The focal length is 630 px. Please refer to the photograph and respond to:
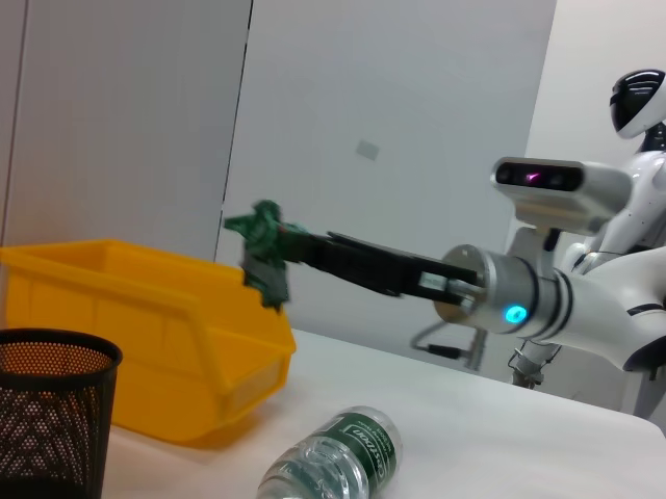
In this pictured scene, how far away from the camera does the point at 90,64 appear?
59.1 cm

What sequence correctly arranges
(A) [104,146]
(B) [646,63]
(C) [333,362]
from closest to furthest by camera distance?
(A) [104,146] < (C) [333,362] < (B) [646,63]

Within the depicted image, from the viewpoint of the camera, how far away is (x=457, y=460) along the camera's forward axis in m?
0.547

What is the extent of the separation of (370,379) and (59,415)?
0.438m

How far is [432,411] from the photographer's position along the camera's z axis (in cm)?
65.1

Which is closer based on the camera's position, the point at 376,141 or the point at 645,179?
the point at 376,141

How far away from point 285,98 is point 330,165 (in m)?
0.112

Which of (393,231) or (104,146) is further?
(393,231)

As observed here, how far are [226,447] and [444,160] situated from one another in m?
0.489

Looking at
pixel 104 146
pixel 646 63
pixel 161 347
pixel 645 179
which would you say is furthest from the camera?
pixel 646 63

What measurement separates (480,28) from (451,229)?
0.255 meters

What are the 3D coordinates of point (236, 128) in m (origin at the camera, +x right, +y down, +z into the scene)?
(-0.125, -0.174, 0.890)

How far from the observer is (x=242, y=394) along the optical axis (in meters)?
0.488

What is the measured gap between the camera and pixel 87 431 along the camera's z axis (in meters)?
0.340

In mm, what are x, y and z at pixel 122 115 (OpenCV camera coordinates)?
(-207, -139, 650)

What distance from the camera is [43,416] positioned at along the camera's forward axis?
1.054ft

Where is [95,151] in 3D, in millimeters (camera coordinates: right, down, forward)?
(-225, -99, 622)

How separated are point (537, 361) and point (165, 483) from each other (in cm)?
165.6

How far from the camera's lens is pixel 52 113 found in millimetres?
559

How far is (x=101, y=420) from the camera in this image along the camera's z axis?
347mm

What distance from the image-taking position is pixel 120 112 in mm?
646

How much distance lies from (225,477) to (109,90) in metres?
0.388

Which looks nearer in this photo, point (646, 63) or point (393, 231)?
point (393, 231)
